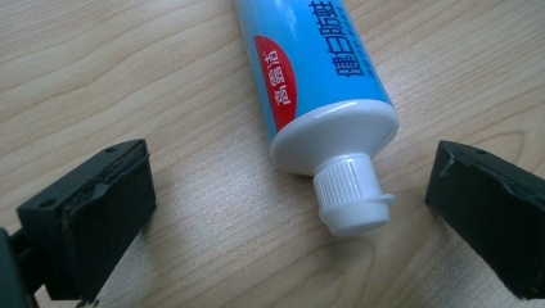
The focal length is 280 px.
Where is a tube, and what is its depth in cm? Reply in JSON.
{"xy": [307, 71], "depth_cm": 7.4}
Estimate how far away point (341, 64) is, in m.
0.073
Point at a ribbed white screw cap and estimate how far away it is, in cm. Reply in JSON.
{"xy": [350, 193], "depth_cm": 6.9}
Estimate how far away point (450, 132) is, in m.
0.108
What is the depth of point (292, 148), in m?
0.074
